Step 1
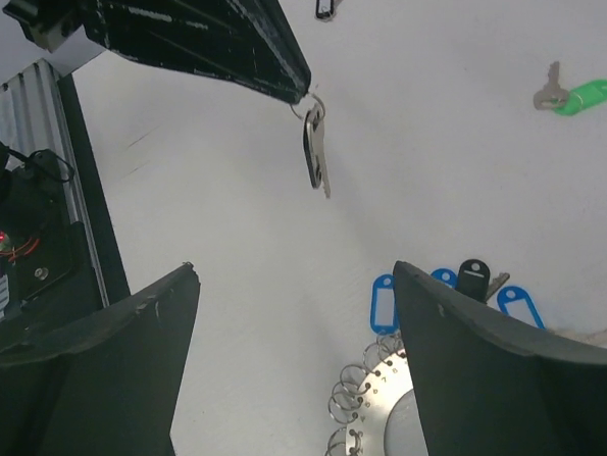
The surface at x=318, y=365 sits 0.309 m from the camera.
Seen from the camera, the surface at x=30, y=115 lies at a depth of 0.556 m.
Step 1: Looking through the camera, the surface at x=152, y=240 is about 0.408 m away.
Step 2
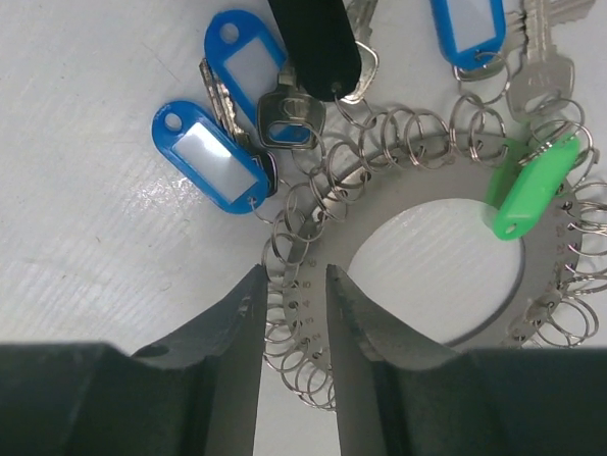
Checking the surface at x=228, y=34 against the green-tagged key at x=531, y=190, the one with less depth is the surface at x=228, y=34.
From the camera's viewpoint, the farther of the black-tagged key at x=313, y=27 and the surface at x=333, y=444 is the surface at x=333, y=444.
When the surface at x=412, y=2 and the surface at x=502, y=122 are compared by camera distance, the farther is the surface at x=502, y=122.
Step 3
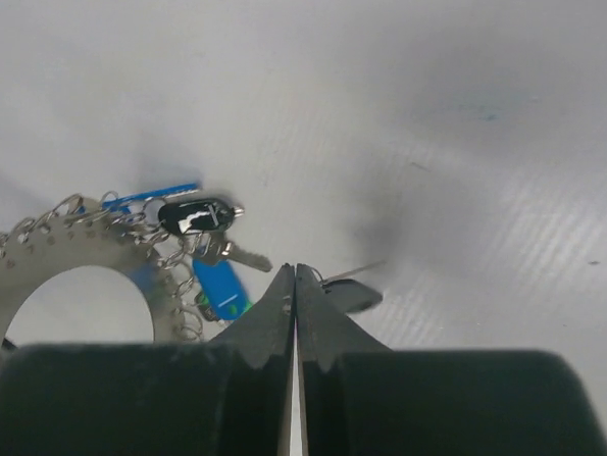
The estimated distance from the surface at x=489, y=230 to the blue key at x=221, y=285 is 0.149 m.
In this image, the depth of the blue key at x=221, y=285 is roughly 0.239 m.
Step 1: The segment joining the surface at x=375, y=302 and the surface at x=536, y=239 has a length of 0.130 m.
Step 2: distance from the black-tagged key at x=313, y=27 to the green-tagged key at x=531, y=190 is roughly 0.105 m
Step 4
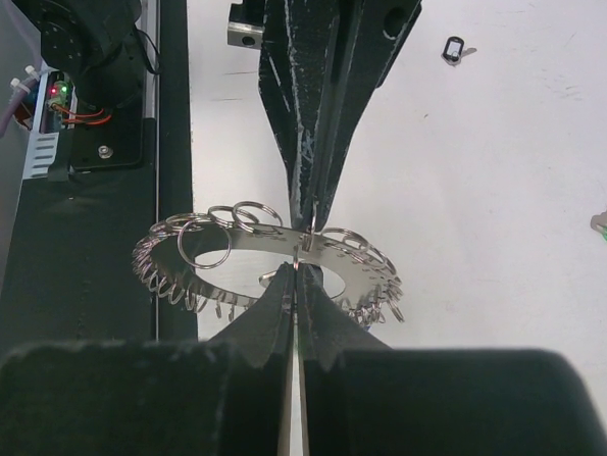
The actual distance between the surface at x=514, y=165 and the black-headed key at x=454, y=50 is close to 0.178 m.
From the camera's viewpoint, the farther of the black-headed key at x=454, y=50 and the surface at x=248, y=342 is the black-headed key at x=454, y=50.
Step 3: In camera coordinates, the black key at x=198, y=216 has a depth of 0.231 m.
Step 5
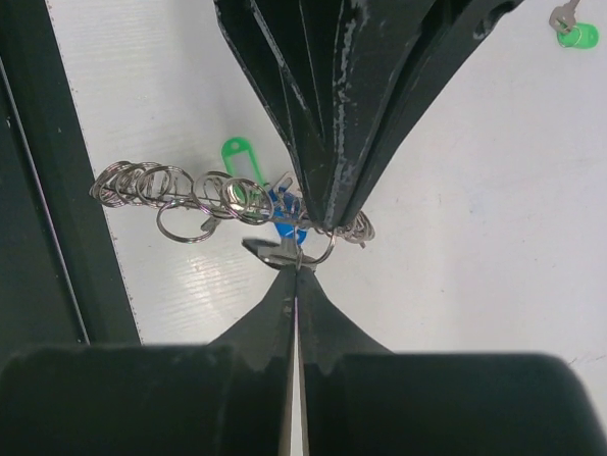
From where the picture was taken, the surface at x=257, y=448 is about 0.053 m away.
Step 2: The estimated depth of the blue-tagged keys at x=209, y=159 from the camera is 0.143 m.
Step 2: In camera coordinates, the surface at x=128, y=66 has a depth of 0.128 m.
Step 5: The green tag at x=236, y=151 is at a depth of 0.291 m.
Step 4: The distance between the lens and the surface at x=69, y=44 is 0.328 m.
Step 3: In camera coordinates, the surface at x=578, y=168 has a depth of 0.169 m.
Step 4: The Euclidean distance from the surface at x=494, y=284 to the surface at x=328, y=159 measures 0.301 m.
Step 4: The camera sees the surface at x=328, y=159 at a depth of 0.147 m.
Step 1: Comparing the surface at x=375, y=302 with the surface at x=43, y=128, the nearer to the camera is the surface at x=375, y=302.
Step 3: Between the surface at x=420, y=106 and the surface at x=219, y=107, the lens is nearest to the surface at x=420, y=106.
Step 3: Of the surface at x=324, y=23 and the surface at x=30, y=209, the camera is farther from the surface at x=30, y=209.
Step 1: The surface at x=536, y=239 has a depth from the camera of 0.301 m.
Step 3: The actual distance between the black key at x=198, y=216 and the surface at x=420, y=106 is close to 0.134 m.
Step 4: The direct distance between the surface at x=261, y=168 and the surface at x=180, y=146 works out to 0.092 m.
